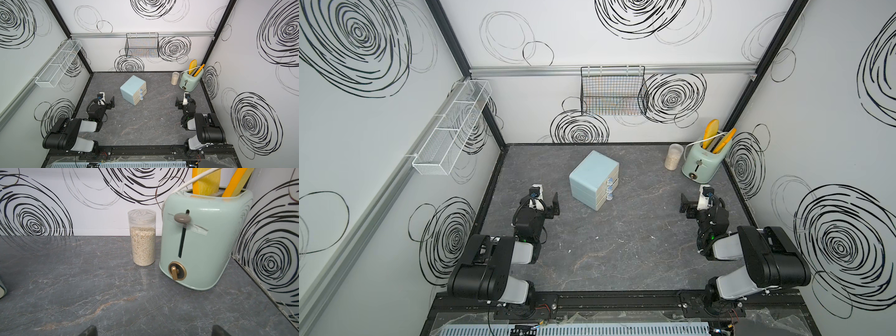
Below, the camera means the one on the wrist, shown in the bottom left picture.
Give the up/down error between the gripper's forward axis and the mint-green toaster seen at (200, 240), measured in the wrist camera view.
up by 4 cm

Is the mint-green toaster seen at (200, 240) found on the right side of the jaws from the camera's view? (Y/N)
Y

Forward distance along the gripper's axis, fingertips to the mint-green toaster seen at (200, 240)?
roughly 11 cm

